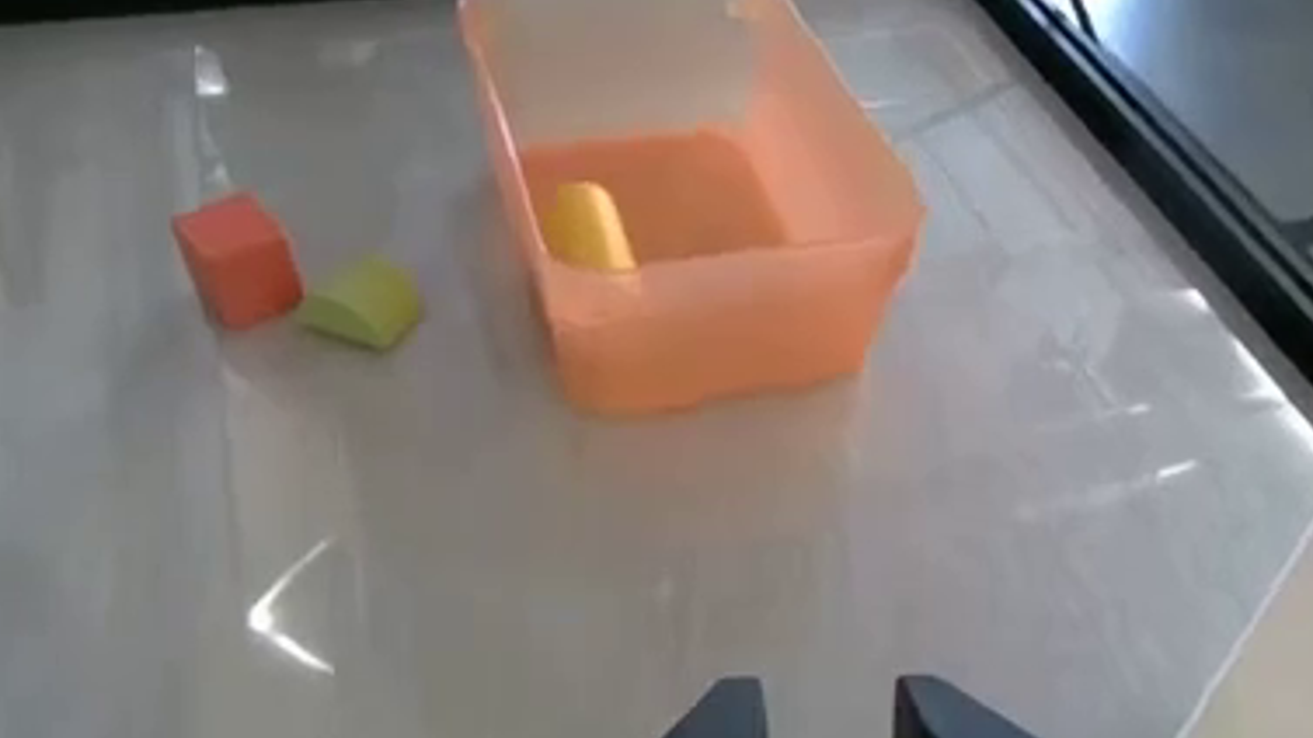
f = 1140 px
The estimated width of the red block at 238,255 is 0.032 meters.
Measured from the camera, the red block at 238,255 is 0.378 meters away.
